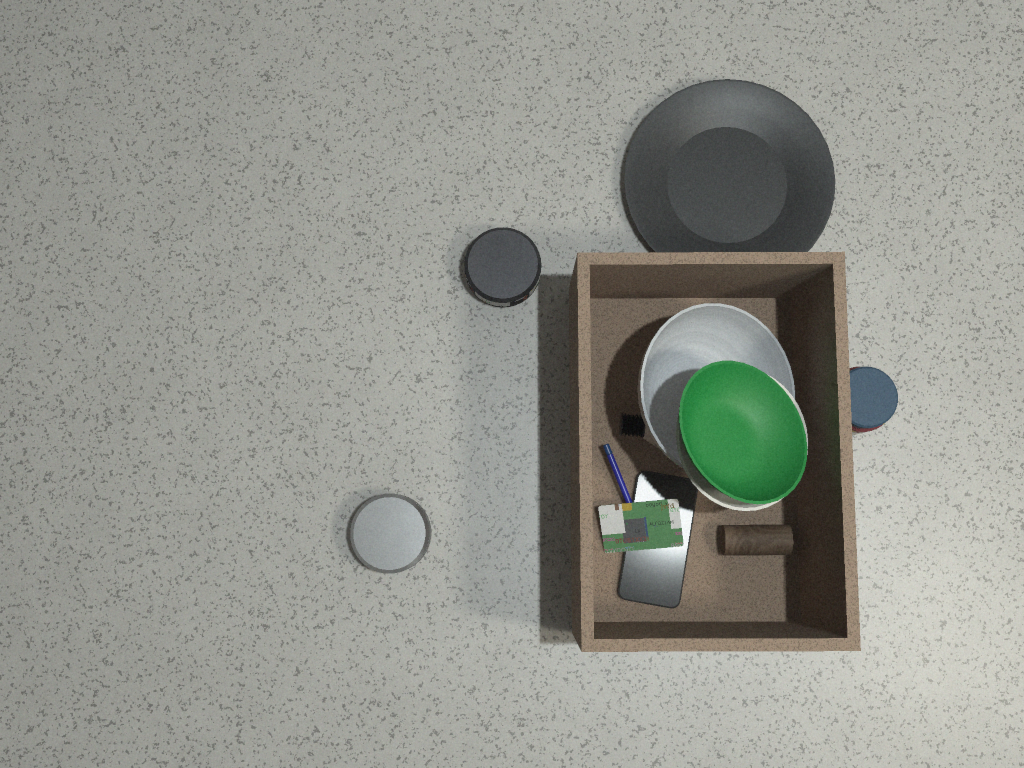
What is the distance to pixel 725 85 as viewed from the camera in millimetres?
1244

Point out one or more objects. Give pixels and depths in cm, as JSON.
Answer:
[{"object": "can", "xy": [502, 267], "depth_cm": 120.3}]

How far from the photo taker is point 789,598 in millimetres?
1191

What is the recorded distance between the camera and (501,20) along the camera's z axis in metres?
1.27

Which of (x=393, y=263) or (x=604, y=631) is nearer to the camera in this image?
(x=604, y=631)

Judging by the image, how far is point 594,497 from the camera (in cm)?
120.4

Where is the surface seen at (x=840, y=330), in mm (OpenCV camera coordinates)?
(317, -52, 1057)

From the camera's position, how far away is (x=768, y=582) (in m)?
1.19

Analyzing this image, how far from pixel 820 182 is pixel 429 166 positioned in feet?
1.45

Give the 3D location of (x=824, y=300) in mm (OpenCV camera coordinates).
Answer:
(312, -83, 1094)

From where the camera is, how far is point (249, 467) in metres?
1.21

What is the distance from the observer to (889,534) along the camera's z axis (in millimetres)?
1202

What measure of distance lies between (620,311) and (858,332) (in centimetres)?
26.8

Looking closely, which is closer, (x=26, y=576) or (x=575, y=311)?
(x=575, y=311)

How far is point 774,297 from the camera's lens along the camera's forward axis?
122.8cm

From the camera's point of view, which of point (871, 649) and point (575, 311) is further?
point (871, 649)

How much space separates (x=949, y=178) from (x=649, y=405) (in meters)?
0.45

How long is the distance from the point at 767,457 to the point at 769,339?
0.438 feet
